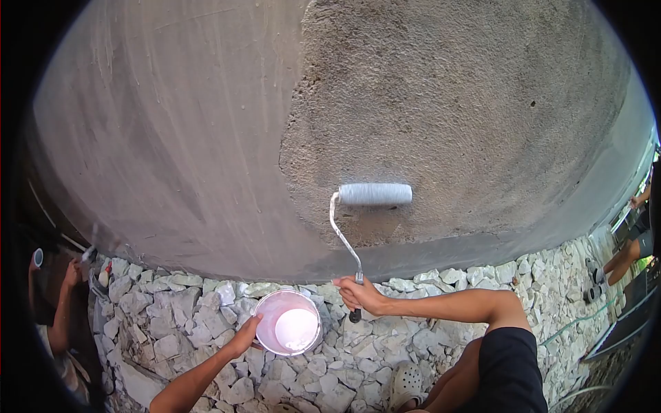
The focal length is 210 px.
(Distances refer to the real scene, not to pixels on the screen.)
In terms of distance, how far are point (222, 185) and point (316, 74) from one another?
0.228m

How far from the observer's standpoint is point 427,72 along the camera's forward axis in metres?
0.193

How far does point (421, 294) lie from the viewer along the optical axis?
0.680 metres

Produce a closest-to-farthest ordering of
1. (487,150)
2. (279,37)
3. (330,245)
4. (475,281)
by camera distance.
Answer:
(279,37), (487,150), (330,245), (475,281)

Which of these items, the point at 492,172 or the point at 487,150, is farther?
the point at 492,172

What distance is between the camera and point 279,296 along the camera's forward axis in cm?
49.9

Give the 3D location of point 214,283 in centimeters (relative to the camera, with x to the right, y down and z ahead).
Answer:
(-45.0, 26.2, 62.7)

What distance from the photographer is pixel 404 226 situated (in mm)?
446

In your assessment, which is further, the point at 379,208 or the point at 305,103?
the point at 379,208

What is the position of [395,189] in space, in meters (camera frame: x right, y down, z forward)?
(0.083, -0.031, 0.320)

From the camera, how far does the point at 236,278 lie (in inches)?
24.70

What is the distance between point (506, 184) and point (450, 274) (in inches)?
17.08

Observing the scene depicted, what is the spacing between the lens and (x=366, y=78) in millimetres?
202

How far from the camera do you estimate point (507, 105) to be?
215mm

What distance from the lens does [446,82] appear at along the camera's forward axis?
0.663 ft

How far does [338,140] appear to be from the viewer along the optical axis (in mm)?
268

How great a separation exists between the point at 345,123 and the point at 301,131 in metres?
0.056

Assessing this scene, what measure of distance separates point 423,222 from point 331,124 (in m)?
0.302

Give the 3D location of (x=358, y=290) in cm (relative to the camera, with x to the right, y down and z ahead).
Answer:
(3.2, 15.1, 37.9)

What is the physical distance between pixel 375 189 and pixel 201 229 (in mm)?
379

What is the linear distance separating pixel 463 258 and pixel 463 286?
131 mm

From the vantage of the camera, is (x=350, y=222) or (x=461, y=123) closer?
(x=461, y=123)

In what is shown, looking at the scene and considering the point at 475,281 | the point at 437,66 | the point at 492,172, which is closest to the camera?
the point at 437,66
